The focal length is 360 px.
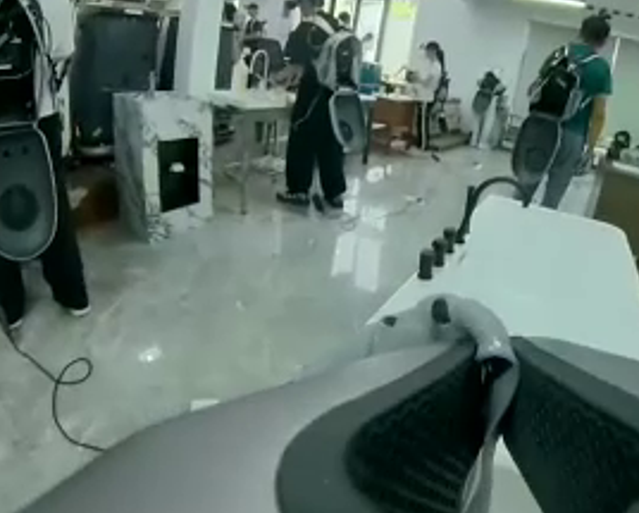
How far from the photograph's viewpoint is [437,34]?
4326mm

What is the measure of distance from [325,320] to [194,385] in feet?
2.059

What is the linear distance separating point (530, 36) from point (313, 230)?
3.948 metres

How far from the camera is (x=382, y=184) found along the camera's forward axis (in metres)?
3.435

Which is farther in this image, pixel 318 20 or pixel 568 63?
pixel 318 20

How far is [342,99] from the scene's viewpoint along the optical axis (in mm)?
2420

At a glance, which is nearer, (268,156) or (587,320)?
(587,320)

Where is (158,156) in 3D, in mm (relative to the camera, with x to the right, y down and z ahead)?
(-945, -524, 2126)

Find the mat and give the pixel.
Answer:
[468, 332]

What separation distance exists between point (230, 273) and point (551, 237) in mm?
1649

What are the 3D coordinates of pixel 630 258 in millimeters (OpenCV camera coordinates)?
(1266, 82, 1153)

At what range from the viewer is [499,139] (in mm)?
4398

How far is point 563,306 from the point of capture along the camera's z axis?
0.940 metres

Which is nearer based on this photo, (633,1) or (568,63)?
(568,63)

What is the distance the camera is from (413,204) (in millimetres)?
3050

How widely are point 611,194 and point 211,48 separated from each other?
9.836 feet

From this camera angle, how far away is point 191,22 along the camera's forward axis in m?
2.255

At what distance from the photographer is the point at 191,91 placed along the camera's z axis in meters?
2.470
